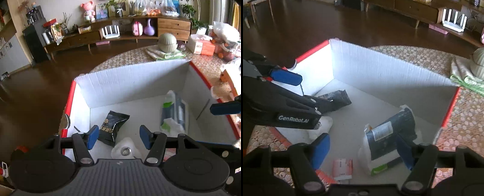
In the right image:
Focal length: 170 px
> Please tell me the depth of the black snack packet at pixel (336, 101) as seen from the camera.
around 33.1 cm
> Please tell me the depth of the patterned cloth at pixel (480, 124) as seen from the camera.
around 31.0 cm
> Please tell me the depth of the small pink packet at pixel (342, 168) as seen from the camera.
around 24.5 cm
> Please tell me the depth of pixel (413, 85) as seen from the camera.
around 29.2 cm
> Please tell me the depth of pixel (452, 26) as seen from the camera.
around 147.3 cm
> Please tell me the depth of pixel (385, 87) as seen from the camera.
around 33.6 cm
